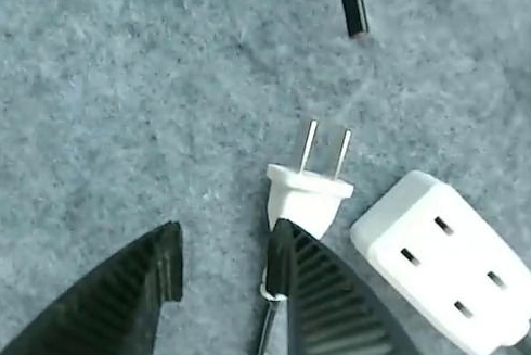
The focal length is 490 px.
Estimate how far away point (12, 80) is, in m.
0.16
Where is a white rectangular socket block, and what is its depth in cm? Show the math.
Pixel: (445, 262)
Edges: (414, 305), (491, 227)
Size in the image = √((491 - 414)² + (305 - 227)²) = 110 px
True size ≈ 3.1 cm
Distance from the camera = focal length · true size / size in the image = 490 · 3.1 / 110 = 13.8 cm
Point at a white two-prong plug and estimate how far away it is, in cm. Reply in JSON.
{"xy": [308, 190], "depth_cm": 14.7}
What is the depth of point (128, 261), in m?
0.11
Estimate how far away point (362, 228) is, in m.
0.15
